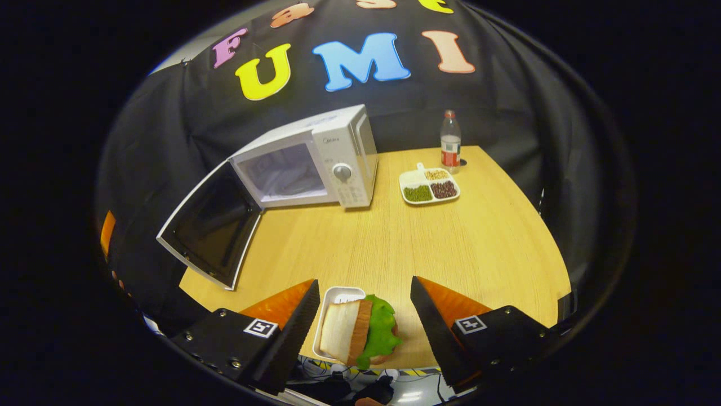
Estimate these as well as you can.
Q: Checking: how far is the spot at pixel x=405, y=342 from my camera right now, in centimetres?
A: 19.8
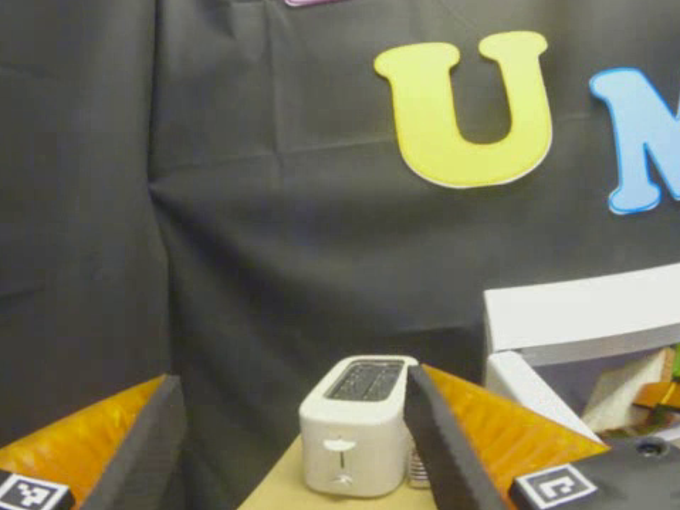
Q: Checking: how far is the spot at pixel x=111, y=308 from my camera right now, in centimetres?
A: 77.3
